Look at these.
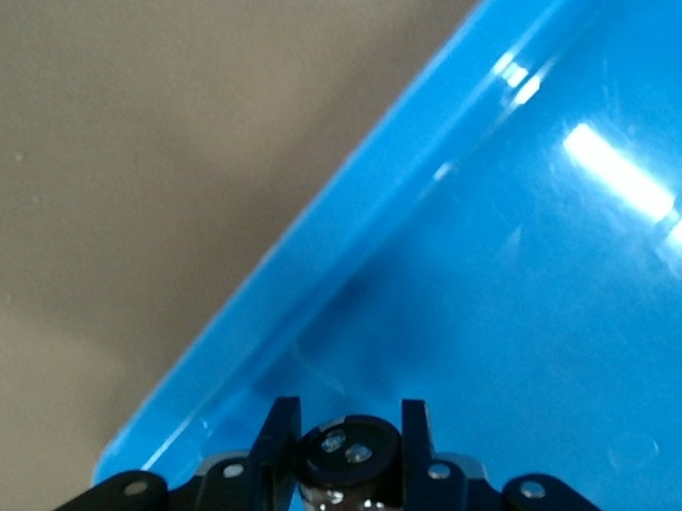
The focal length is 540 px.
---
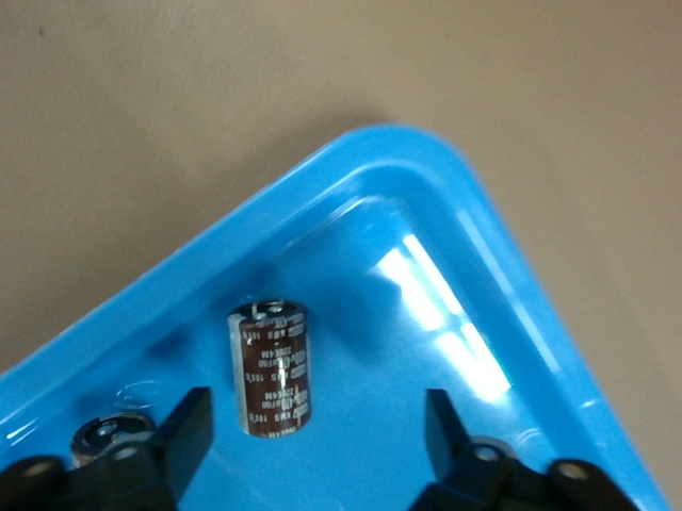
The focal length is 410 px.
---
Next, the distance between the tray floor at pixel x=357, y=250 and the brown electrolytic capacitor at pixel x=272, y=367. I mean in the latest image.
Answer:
2.2 inches
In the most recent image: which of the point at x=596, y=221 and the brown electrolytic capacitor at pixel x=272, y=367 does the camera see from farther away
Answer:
the point at x=596, y=221
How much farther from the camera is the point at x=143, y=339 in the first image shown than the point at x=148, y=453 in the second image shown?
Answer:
3.0 inches
